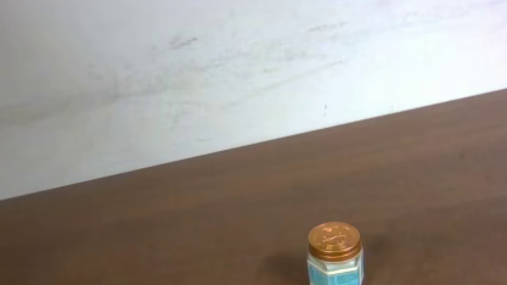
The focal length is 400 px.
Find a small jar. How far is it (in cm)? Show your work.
Position in the image: (336, 274)
Endpoints: (308, 260), (361, 260)
Size in pixels = 361 - 308 = 53 px
Actual size ~ 4.0 cm
Depth = focal length * actual size / size in pixels = 400 * 4.0 / 53 = 30.2 cm
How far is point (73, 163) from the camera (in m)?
0.639
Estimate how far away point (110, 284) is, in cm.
40.4
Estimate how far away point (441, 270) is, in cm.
31.9
